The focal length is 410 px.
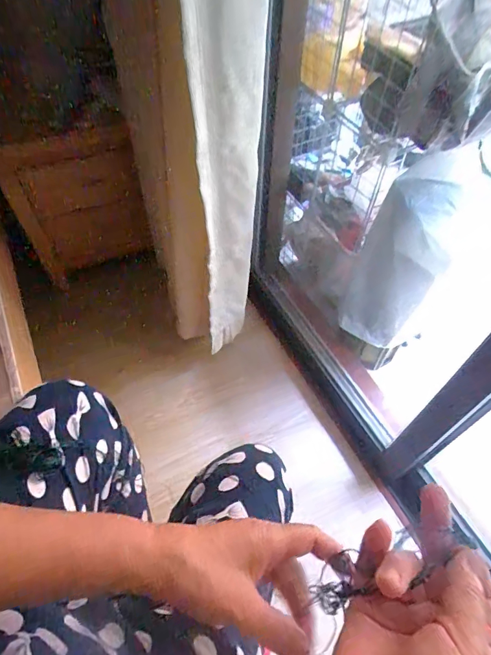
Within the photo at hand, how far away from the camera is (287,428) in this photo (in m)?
1.056

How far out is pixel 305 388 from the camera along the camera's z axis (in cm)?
111.6

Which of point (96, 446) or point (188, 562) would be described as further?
point (96, 446)

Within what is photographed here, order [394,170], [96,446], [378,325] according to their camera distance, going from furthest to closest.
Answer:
[378,325] > [394,170] > [96,446]

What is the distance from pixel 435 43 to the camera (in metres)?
0.665

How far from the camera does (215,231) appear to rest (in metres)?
0.799

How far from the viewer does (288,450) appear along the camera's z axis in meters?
1.009

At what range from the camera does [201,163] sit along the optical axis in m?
0.650

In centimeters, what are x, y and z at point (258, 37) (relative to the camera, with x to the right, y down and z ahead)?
(2.1, -45.3, 64.0)

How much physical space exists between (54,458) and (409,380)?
1202mm

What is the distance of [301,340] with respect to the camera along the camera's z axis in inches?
45.82

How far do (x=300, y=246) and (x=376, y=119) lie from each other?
515mm

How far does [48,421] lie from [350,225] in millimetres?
912

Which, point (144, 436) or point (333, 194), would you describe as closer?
point (144, 436)

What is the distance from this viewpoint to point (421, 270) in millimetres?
961

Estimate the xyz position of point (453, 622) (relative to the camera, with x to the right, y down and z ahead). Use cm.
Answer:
(10.5, 15.0, 20.8)

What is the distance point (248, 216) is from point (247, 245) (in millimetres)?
73

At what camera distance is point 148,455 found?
1009 millimetres

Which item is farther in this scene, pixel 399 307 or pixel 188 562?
pixel 399 307

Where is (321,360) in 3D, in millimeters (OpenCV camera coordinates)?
(212, 93, 1140)

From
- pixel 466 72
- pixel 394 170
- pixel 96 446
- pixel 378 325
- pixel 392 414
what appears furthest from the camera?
pixel 392 414

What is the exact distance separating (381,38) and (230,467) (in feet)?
2.625

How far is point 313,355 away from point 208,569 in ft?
2.992
